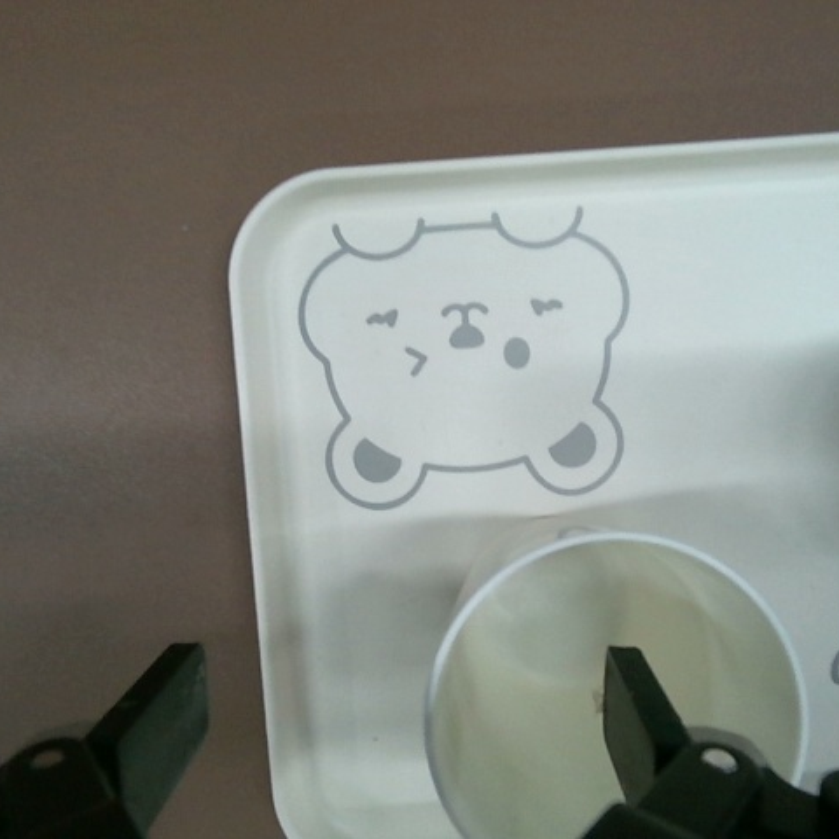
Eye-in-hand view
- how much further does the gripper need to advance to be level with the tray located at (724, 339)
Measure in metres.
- 0.057 metres
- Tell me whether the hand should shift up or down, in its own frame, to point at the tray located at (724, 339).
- Up
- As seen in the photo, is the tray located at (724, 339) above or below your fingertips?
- Above
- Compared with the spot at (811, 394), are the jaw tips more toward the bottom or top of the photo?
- Bottom
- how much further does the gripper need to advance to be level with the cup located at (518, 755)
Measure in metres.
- 0.023 metres
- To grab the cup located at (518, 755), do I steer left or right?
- Right
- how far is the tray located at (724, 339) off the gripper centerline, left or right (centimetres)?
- Right 9.8 centimetres
